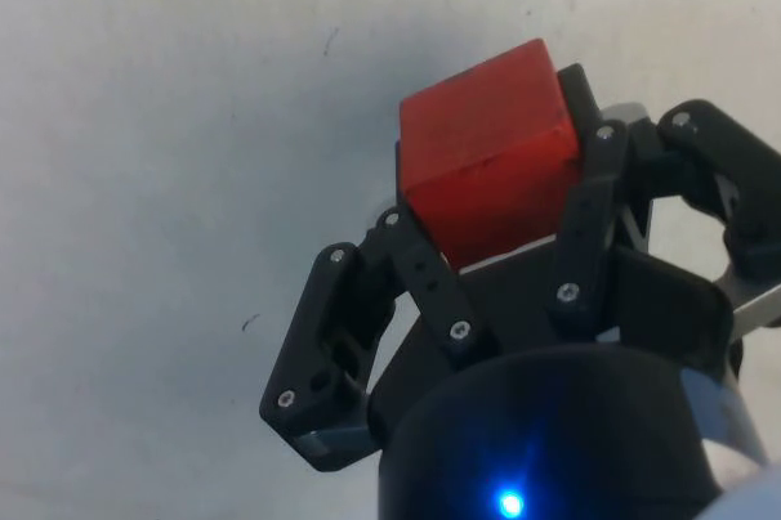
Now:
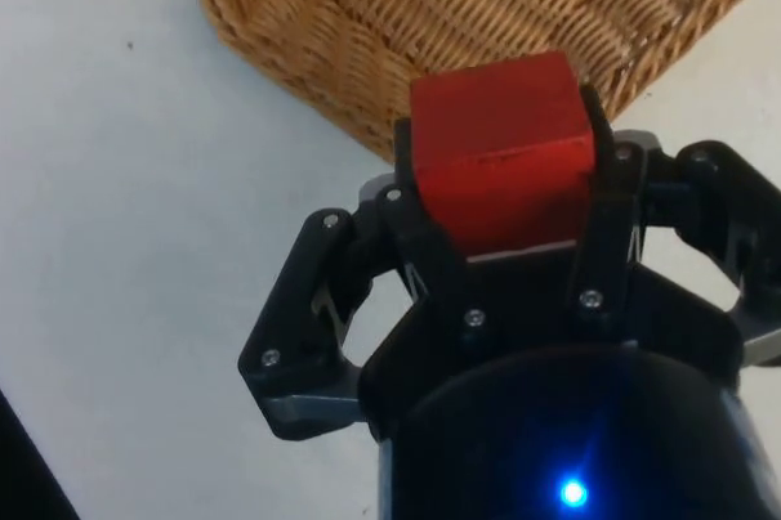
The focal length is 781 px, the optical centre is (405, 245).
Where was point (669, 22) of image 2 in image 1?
out of view
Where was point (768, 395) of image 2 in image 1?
out of view
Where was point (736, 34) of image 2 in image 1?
out of view
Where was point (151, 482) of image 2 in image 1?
out of view
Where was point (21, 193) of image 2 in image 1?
out of view
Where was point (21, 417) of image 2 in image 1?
out of view
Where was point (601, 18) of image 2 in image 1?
out of view
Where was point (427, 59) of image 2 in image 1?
out of view
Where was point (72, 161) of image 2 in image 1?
out of view
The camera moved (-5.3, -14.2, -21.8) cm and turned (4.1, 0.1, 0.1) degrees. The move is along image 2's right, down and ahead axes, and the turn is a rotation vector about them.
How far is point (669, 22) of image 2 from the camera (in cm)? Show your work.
Match in image 1: out of view, so can't triangulate
Depth by eye ≈ 35.7 cm
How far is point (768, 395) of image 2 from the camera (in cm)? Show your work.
Match in image 1: out of view, so can't triangulate
Depth by eye ≈ 57.7 cm
